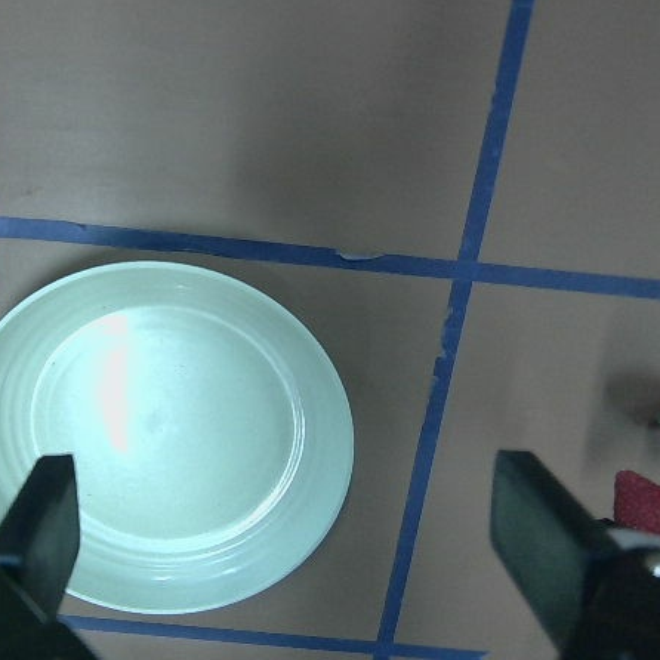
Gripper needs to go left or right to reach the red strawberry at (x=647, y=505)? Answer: Right
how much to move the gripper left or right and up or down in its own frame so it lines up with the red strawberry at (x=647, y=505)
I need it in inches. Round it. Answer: 7 in to the right and 3 in down
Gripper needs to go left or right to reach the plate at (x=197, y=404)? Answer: Left
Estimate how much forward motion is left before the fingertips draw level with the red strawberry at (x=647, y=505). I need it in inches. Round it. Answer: 5 in
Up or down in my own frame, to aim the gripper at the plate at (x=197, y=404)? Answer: Down
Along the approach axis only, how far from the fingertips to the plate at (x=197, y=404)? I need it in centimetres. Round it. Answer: 19 cm
